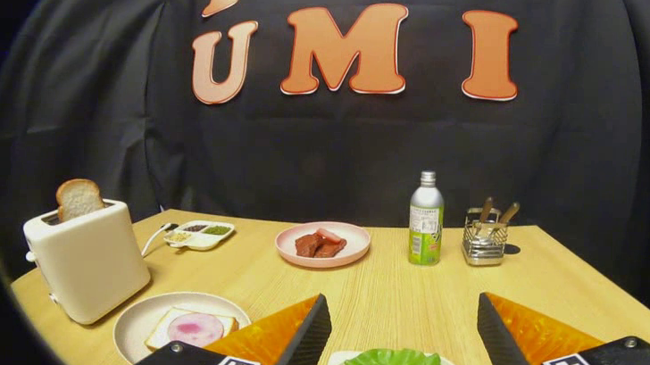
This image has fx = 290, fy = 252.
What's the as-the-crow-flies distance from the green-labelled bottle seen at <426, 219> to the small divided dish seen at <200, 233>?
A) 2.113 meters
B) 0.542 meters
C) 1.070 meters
B
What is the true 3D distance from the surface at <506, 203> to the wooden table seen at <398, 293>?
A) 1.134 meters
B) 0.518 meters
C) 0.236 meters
B
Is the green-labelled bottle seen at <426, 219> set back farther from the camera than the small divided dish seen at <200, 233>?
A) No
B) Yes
A
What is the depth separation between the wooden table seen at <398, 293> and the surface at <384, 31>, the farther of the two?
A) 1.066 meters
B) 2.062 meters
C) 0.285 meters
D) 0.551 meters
C
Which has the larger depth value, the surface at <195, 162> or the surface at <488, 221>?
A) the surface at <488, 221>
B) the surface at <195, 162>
B
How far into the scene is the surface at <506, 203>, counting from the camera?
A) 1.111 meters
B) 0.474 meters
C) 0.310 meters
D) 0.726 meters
D
